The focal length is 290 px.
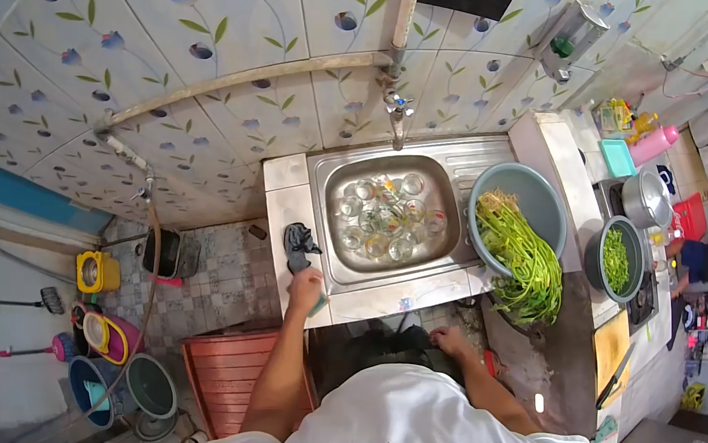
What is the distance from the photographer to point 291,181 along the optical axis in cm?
81.4

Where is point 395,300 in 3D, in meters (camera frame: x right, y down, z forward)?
(0.109, 0.212, 0.756)

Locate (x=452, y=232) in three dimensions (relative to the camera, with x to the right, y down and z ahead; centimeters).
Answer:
(30.9, 3.4, 87.9)

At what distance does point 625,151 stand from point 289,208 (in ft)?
5.398

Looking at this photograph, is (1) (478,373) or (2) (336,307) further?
(2) (336,307)

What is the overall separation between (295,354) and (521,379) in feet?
3.561

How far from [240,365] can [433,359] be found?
606 millimetres

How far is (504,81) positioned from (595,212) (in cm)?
47.5

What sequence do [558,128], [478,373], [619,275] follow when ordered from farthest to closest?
[558,128]
[619,275]
[478,373]

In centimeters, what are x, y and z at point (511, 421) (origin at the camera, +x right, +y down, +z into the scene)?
(25.6, 32.7, 34.3)

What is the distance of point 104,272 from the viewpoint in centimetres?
119.0

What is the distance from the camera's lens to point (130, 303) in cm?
137.8

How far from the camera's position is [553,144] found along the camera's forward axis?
2.246 feet

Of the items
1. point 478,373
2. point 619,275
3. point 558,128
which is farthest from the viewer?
point 558,128

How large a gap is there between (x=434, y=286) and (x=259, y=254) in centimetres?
98.8

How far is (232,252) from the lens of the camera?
1.454 m

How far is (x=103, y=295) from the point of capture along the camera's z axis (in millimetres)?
1380

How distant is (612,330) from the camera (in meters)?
0.565

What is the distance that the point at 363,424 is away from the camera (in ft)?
0.849

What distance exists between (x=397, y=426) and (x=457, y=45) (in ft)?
2.043

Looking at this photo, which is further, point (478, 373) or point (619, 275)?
point (619, 275)

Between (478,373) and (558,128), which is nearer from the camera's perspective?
(478,373)

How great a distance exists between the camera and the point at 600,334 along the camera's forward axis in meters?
0.563
